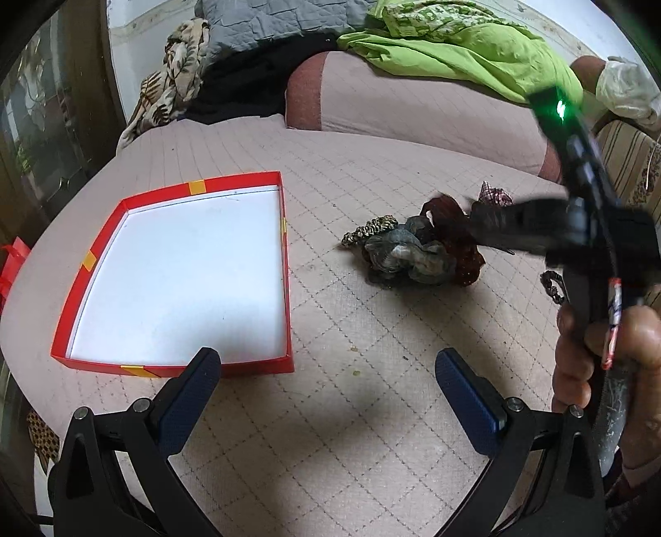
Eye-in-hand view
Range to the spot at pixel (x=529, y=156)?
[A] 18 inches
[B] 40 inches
[A]
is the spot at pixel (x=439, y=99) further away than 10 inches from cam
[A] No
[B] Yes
[B]
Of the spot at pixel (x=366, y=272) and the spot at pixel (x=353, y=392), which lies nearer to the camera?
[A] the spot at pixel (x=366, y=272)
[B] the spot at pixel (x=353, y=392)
[B]
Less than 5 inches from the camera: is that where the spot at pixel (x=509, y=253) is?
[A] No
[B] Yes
[A]
